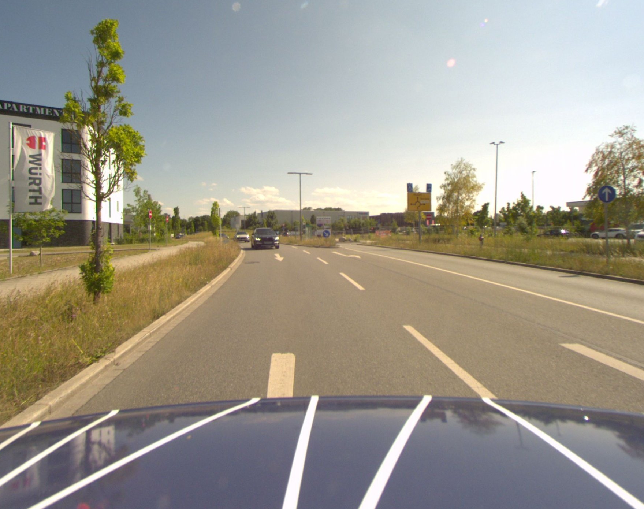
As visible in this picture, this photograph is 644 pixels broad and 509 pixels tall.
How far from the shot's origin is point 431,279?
10.2 m

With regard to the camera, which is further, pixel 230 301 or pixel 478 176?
pixel 478 176

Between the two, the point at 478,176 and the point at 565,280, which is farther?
the point at 478,176

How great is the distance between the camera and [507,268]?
42.5 ft

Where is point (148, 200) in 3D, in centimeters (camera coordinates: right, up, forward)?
(-2360, 737, 4426)

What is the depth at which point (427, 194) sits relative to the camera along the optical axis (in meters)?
24.5

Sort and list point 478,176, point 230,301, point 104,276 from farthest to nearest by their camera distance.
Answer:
point 478,176 → point 230,301 → point 104,276

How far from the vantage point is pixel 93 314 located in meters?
5.74

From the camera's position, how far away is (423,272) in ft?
38.3

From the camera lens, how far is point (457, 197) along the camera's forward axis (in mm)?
30027

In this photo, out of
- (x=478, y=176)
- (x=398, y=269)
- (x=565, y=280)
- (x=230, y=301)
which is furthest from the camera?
(x=478, y=176)

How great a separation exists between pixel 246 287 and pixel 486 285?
6.58 meters

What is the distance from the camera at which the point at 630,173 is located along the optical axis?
16.2 meters

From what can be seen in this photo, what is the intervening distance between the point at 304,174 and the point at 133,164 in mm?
27356

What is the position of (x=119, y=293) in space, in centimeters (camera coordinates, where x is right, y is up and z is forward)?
(-460, -87, 754)

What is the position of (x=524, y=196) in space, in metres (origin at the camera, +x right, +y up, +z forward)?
(18.23, 5.31, 30.13)

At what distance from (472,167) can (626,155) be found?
1546cm

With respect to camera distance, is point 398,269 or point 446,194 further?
point 446,194

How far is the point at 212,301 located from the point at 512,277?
8961mm

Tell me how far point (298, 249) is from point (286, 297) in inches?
642

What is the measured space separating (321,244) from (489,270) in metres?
15.9

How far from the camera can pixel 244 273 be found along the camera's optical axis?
12.3 m

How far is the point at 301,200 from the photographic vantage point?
32.8 m
